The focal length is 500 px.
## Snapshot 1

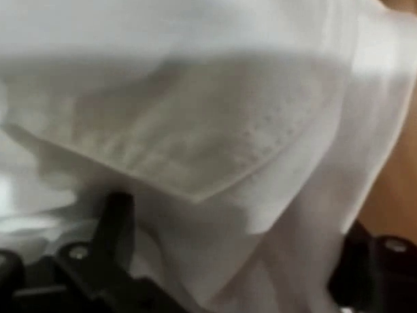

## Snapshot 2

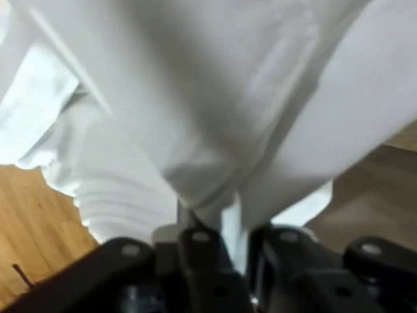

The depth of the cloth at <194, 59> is 6 inches.
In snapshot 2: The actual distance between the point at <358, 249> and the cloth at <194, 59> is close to 3 inches.
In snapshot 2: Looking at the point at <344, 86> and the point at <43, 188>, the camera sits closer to the point at <344, 86>.
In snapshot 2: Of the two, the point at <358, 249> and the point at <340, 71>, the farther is the point at <340, 71>.
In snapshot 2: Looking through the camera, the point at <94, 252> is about 5 inches away.
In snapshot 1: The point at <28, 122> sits 6 inches from the camera.
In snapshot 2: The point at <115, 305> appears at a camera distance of 5 inches.
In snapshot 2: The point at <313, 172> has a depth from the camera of 6 inches.
